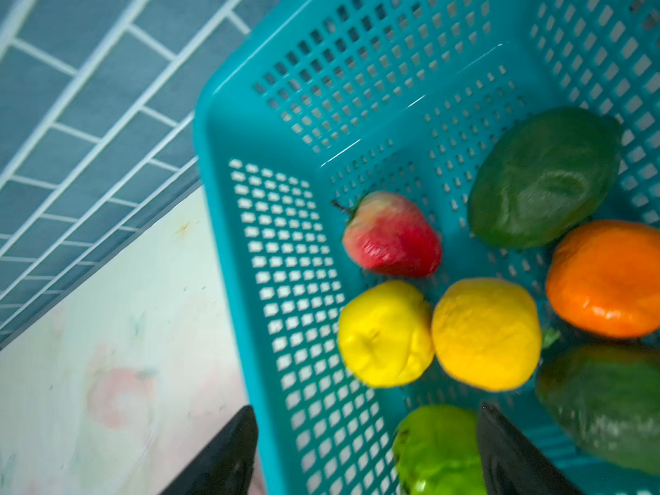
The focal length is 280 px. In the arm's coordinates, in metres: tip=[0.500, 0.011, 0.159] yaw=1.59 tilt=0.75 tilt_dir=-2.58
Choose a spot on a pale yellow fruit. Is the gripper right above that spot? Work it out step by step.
Pale yellow fruit: at (386, 349)
Going straight down, the gripper lands at: (419, 365)
Offset right in the image ≈ -0.017 m
Offset up in the image ≈ 0.010 m
Image right, in the arm's axes = (cos(yaw), sin(yaw)) = (cos(1.59), sin(1.59)) = (-0.019, 1.000)
Image up, in the arm's axes = (-sin(yaw), cos(yaw)) = (-1.000, -0.019)
Move = offset right * image right + offset up * image up = -0.017 * (-0.019, 1.000) + 0.010 * (-1.000, -0.019) = (-0.010, -0.017) m
New position = tip + move = (0.500, 0.011) + (-0.010, -0.017) = (0.490, -0.006) m
Distance to move = sqrt((-0.010)^2 + (-0.017)^2) = 0.01972 m
Lined up (within 0.02 m)? 0.01972 < 0.02, so yes
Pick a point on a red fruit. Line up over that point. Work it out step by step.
Red fruit: at (389, 239)
Going straight down, the gripper lands at: (419, 365)
Offset right in the image ≈ -0.019 m
Offset up in the image ≈ 0.076 m
Image right, in the arm's axes = (cos(yaw), sin(yaw)) = (cos(1.59), sin(1.59)) = (-0.019, 1.000)
Image up, in the arm's axes = (-sin(yaw), cos(yaw)) = (-1.000, -0.019)
Move = offset right * image right + offset up * image up = -0.019 * (-0.019, 1.000) + 0.076 * (-1.000, -0.019) = (-0.076, -0.020) m
New position = tip + move = (0.500, 0.011) + (-0.076, -0.020) = (0.424, -0.009) m
Distance to move = sqrt((-0.076)^2 + (-0.020)^2) = 0.079 m
Lined up before the move (within 0.02 m)? 0.079 >= 0.02, so no
